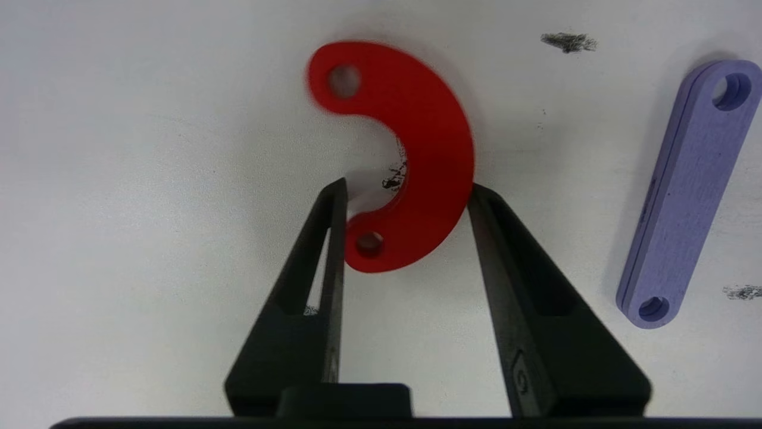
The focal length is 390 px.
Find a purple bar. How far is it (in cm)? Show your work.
Location: (684, 190)
Endpoints: (631, 321), (733, 60)
Apparent size = sqrt((733 - 631)^2 + (321 - 60)^2) = 280 px
True size ≈ 8.6 cm
Depth = focal length * true size / apparent size = 390 * 8.6 / 280 = 12.0 cm
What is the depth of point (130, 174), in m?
0.127
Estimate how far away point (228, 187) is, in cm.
12.8
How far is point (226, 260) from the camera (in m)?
0.137
